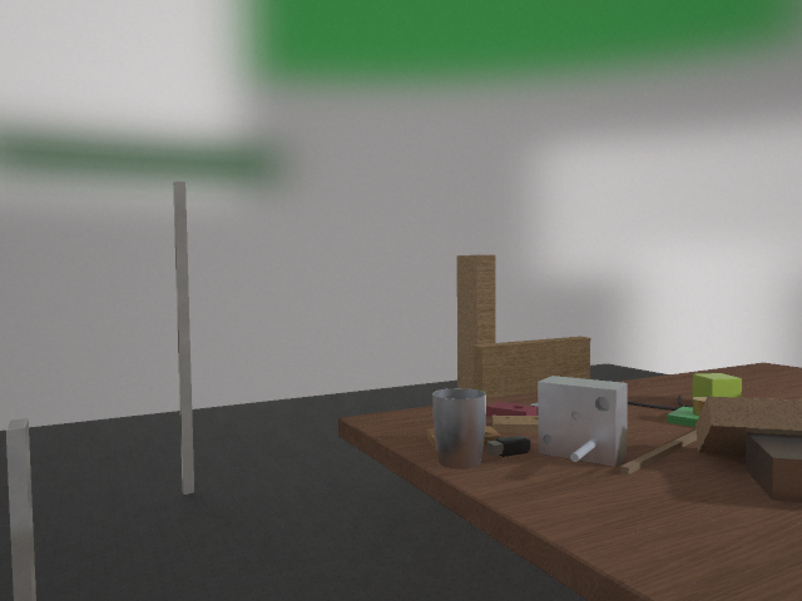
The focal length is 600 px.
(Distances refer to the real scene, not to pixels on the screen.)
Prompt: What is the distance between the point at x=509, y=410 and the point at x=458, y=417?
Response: 24.6 cm

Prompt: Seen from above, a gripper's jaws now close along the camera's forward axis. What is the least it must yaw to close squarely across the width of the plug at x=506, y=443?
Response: 23°

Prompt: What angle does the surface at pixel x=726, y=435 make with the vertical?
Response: 52°

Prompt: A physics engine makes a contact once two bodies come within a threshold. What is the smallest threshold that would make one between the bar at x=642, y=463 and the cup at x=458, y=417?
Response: 14.9 cm

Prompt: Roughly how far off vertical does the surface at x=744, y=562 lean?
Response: 90°

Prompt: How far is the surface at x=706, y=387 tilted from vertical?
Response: 0°

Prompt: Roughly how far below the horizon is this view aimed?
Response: 3°

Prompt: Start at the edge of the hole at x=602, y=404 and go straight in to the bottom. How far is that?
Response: 1.4 cm

